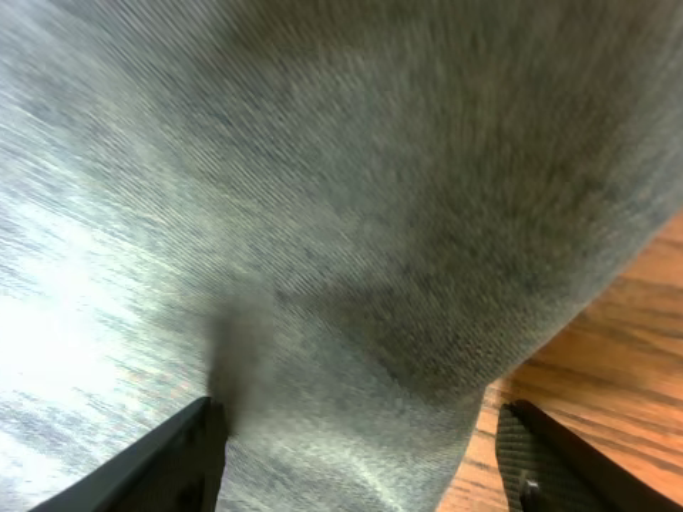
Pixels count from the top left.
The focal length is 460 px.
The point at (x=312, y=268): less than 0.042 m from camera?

no

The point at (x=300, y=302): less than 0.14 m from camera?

yes

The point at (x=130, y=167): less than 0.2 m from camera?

yes

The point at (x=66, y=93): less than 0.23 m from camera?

yes

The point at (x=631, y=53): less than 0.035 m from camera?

no

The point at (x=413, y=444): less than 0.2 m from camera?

yes

